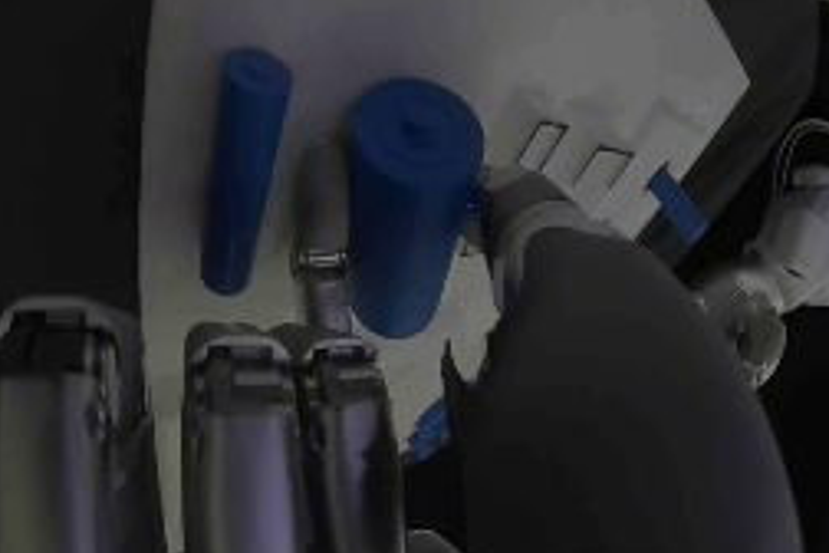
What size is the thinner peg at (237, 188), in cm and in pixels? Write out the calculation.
Real size ≈ 4.9 cm
Endpoints: (220, 294), (261, 51)
Size in pixels = sqrt((261 - 220)^2 + (294 - 51)^2) = 246 px
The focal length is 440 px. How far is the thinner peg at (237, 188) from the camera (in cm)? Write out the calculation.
Depth = focal length * real size / size in pixels = 440 * 4.9 / 246 = 8.8 cm
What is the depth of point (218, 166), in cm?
8.5
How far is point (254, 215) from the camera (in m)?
0.095
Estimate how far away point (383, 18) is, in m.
0.089
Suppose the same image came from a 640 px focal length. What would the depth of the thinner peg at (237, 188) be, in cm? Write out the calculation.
Depth = focal length * real size / size in pixels = 640 * 4.9 / 246 = 12.7 cm
